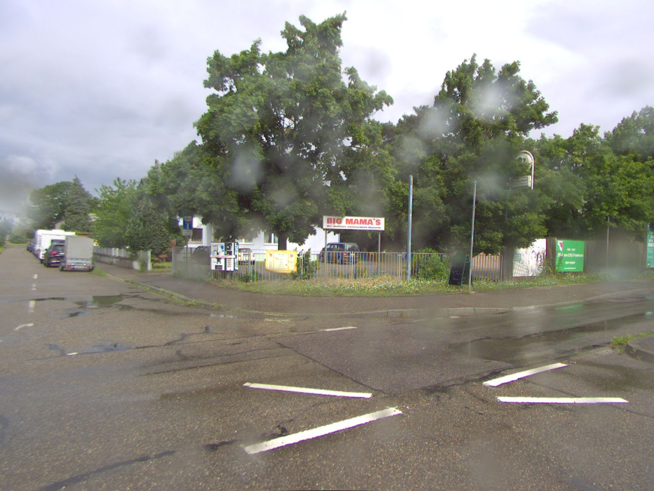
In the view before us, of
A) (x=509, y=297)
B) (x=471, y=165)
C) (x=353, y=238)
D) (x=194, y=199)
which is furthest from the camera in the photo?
(x=353, y=238)

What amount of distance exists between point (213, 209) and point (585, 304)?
11.4 metres

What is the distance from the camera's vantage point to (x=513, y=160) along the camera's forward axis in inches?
620

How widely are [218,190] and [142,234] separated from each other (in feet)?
42.6

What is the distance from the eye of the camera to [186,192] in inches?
571

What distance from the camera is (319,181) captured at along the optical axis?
17514 millimetres

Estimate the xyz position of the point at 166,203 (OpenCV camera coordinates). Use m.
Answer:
(-5.91, -1.49, 14.85)

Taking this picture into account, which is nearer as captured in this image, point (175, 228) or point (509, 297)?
point (509, 297)

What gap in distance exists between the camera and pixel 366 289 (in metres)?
12.2

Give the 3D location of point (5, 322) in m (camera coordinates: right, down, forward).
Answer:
(-6.48, 1.49, 8.19)

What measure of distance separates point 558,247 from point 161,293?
59.2 feet

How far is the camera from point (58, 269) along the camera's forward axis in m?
23.9

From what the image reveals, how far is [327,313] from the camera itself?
31.7 ft

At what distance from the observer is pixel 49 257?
27.4 m

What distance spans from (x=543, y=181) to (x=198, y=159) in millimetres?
13918

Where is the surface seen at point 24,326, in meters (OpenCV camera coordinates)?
(-5.80, 1.50, 7.77)

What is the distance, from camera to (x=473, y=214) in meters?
16.5

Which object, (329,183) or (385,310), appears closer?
(385,310)

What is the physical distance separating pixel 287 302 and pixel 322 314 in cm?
150

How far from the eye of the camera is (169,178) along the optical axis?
14876 millimetres

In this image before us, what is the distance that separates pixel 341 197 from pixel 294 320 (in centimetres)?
495

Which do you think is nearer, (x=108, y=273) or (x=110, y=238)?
(x=108, y=273)

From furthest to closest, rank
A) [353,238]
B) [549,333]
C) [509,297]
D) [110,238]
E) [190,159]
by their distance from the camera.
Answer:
[353,238] → [110,238] → [549,333] → [190,159] → [509,297]
